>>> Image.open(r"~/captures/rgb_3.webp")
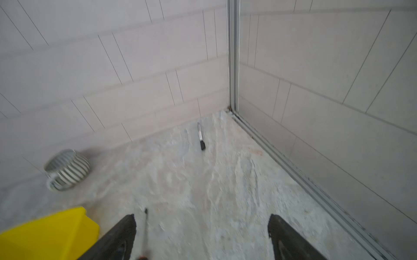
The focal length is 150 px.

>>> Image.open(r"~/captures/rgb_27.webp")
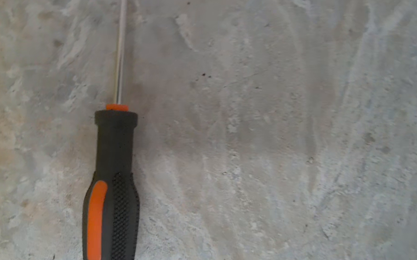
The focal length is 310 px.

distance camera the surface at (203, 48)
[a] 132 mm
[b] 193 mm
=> b
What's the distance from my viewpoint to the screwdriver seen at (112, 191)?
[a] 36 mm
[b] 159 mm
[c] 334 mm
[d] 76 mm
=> b
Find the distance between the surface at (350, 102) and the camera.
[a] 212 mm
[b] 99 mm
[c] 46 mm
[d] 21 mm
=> a
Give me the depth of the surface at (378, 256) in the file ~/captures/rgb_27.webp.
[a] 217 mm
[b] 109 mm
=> a
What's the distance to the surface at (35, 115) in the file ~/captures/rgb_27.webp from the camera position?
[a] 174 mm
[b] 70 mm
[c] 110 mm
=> a
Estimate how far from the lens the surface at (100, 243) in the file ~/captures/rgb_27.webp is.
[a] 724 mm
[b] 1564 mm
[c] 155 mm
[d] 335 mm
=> c
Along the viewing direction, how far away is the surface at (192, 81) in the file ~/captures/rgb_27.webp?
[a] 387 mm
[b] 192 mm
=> b
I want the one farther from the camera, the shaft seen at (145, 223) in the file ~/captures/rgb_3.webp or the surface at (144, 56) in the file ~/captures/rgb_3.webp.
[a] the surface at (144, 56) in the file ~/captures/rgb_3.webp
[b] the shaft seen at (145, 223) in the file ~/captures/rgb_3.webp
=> a
